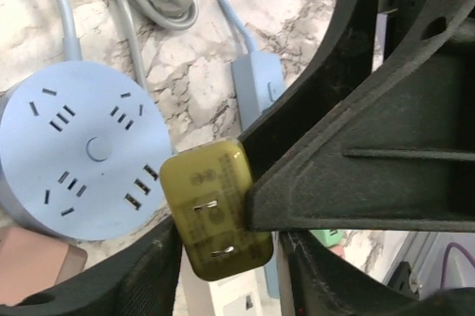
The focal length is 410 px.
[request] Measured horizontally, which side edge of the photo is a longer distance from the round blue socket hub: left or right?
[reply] Right
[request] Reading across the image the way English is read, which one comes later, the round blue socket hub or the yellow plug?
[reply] The yellow plug
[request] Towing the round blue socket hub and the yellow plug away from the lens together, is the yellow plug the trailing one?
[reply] Yes
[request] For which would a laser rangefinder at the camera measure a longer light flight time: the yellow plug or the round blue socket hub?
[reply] The round blue socket hub
